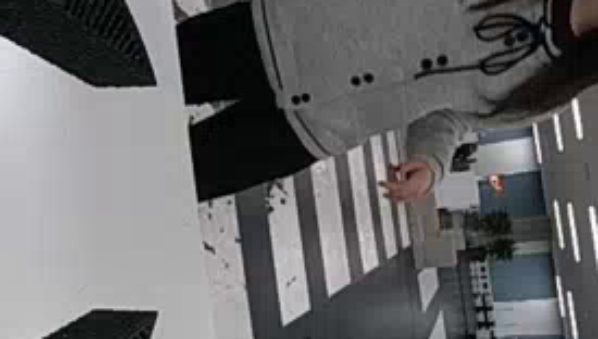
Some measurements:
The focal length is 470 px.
how far between the spot at pixel (111,153) and the spot at pixel (288,161)
I need it in centimetres. Digits only. Answer: 50.7
nearer the camera? the spot at pixel (190,292) or the spot at pixel (379,333) Answer: spot at pixel (190,292)
From where this photo was taken, how far away is the spot at pixel (288,161)? I need it in centimetres. Digits only. Answer: 102.3
How much farther away does the spot at pixel (214,229) sit than the spot at pixel (59,164)? I need it in centimetres. Digits only. Answer: 158.6
what is distance of the spot at pixel (111,153) to the camera
I need it in centimetres. Digits only. Answer: 55.4
Tell me if the spot at pixel (162,64) is nearer to the camera than 200 centimetres. Reply YES or NO. Answer: YES.
